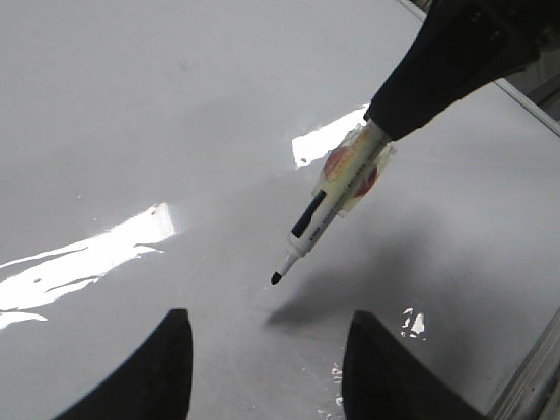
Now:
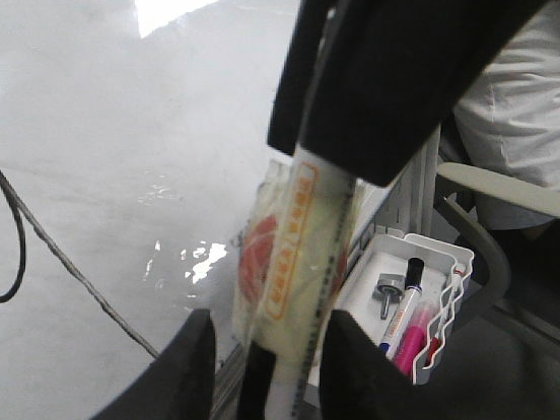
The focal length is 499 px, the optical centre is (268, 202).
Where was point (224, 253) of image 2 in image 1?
hidden
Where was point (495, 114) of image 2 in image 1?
out of view
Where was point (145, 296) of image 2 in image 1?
out of view
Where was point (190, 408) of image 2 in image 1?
on the gripper
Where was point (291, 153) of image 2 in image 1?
moved
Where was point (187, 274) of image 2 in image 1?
hidden
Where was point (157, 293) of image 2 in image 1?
hidden
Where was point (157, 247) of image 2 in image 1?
hidden
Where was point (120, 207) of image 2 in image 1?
hidden
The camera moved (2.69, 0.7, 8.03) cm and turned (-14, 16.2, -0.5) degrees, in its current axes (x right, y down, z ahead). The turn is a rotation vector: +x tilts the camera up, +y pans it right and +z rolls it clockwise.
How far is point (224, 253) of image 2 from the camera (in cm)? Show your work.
Same point in image 1: hidden, so can't triangulate
Depth ~ 25.2 cm
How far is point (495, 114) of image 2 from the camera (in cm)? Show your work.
Same point in image 1: out of view, so can't triangulate
Depth ~ 78.4 cm
